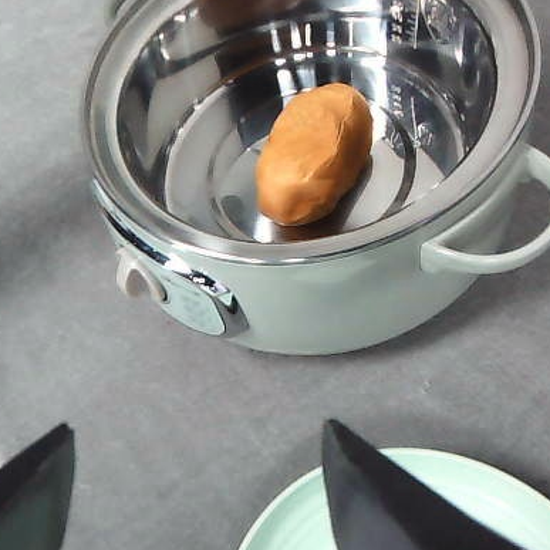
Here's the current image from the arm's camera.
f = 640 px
<question>Am I right that the oval orange-brown potato is wider than 7.9 cm?
a. Yes
b. No</question>
<answer>b. No</answer>
<question>Can you tell how far the oval orange-brown potato is from the camera?
a. 35.6 cm
b. 68.7 cm</question>
<answer>a. 35.6 cm</answer>
<question>How long is the oval orange-brown potato, measured along its longest visible side?
a. 9.0 cm
b. 3.5 cm
c. 5.7 cm</question>
<answer>a. 9.0 cm</answer>
